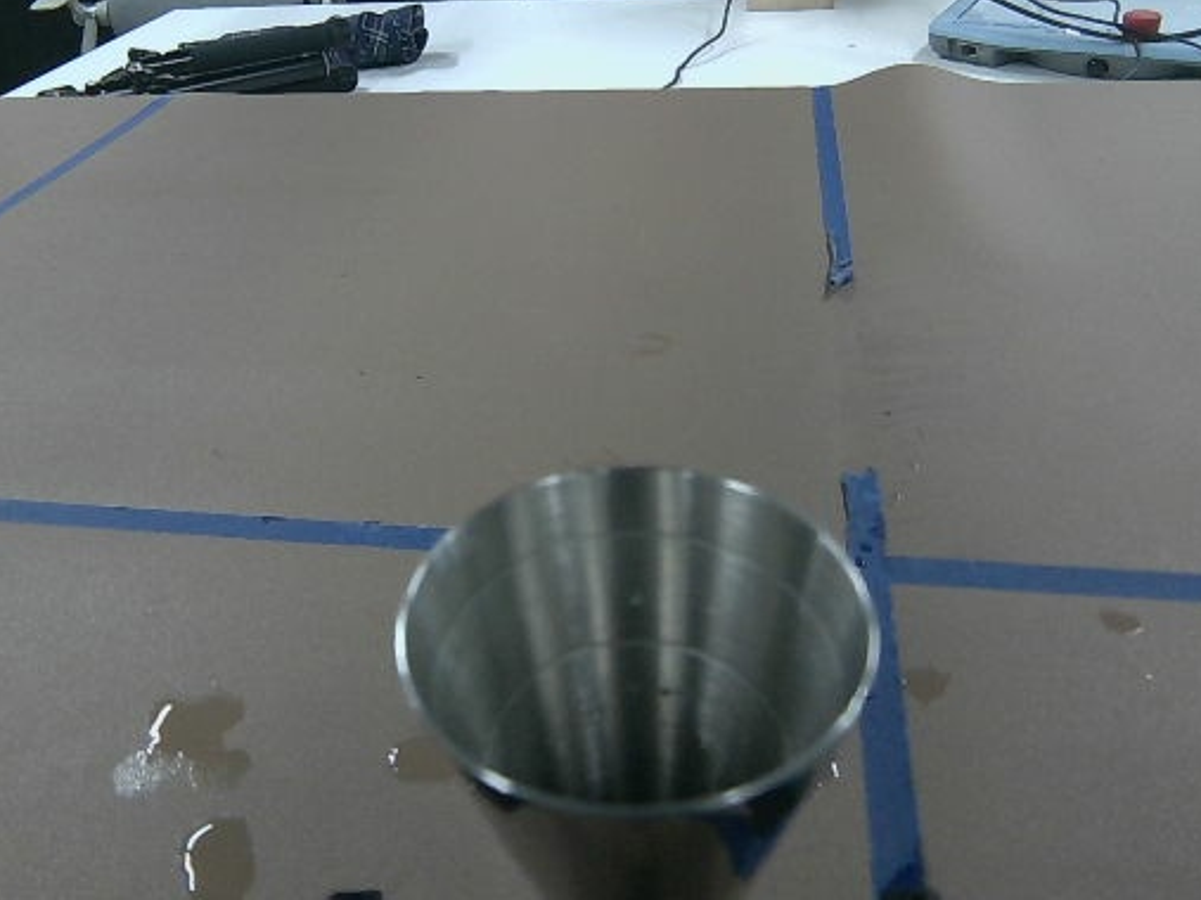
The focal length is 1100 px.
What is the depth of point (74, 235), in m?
0.51
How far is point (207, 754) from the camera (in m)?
0.25
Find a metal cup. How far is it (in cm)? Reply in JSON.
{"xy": [636, 650], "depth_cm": 14.0}
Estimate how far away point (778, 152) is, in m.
0.54
